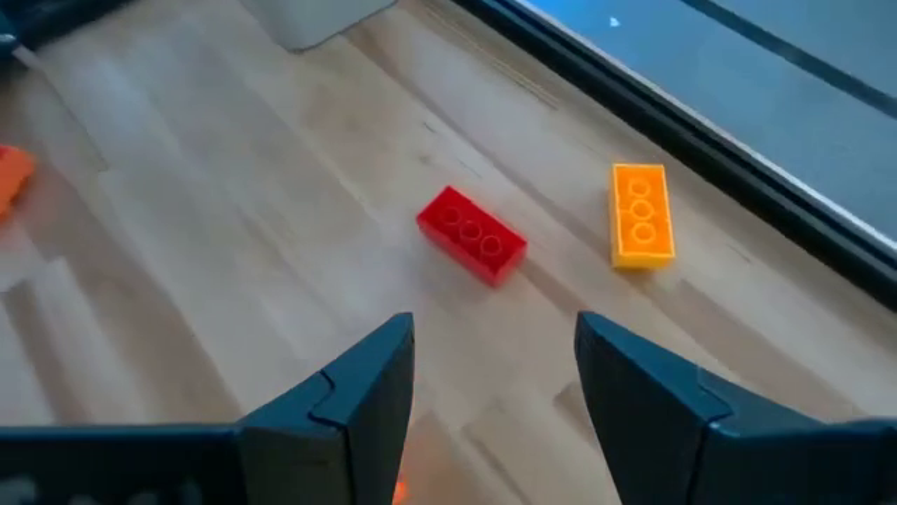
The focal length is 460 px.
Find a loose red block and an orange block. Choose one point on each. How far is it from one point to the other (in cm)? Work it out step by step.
Loose red block: at (474, 233), depth ≈ 28.3 cm
Orange block: at (641, 215), depth ≈ 28.2 cm
Offset across the image ≈ 10.4 cm
Depth offset = 28.3 - 28.2 = 0.1 cm
Straight-line distance = sqrt(offset across the image^2 + depth offset^2) = sqrt(10.4^2 + 0.1^2) = 10.4 cm
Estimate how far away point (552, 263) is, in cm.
29.0
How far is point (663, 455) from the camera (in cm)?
6.9
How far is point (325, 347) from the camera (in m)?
0.275
